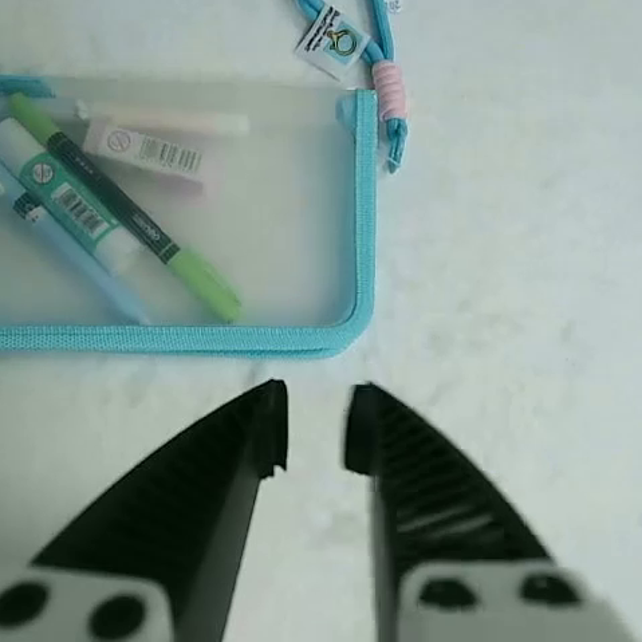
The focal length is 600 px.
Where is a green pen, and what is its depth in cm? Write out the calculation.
Position in the image: (184, 263)
Edges: (10, 96), (239, 314)
Size in the image = sqrt((239 - 10)**2 + (314 - 96)**2) = 316 px
Real size ~ 15.1 cm
Depth = focal length * real size / size in the image = 600 * 15.1 / 316 = 28.7 cm
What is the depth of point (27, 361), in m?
0.279
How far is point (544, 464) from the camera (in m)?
0.307
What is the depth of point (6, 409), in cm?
27.4
